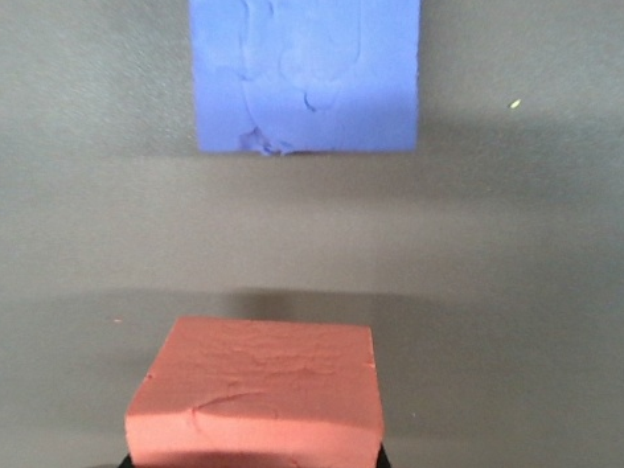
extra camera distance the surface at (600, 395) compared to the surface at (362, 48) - 8.6 centimetres
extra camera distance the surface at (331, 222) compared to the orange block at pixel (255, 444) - 8.8 centimetres
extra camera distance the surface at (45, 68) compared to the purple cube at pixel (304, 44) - 5.5 centimetres
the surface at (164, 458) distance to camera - 12.0 centimetres
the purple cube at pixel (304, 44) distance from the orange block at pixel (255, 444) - 10.5 centimetres
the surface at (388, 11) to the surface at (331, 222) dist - 9.0 centimetres
